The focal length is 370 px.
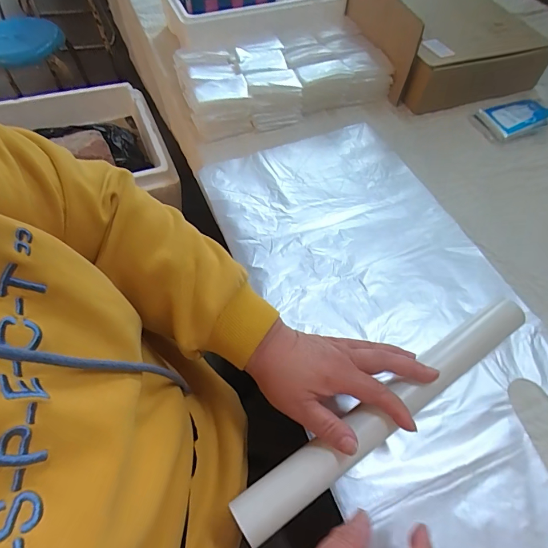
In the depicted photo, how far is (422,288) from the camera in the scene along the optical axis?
45.8cm

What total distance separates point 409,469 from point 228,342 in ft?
0.681

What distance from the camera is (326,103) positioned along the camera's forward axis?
0.639 metres

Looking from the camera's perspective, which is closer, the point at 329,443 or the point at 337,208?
the point at 329,443

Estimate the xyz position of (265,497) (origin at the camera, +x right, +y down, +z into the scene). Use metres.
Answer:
(-0.007, 0.184, 0.305)

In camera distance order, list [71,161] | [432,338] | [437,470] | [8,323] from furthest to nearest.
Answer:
1. [432,338]
2. [437,470]
3. [71,161]
4. [8,323]

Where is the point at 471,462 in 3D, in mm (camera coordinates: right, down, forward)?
(187, 179, 352)

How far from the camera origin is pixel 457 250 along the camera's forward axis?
0.489 m

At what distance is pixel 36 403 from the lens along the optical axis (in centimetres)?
19.0

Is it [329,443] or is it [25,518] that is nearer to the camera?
[25,518]

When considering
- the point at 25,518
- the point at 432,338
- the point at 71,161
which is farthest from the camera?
the point at 432,338

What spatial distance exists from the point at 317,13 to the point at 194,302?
64.8 centimetres

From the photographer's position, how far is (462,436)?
36.5 centimetres

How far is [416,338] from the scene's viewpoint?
0.423 meters

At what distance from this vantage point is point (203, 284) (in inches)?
13.46

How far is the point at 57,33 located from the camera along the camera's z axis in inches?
46.69

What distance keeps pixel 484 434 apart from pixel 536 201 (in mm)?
346

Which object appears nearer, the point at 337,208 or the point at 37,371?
the point at 37,371

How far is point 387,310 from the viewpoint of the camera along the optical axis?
44.2cm

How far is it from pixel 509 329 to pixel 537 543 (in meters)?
0.194

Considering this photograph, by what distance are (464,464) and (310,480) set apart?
0.155m

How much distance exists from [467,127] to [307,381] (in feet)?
1.721

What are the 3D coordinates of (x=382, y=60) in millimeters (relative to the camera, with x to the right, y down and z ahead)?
(191, -376, 653)
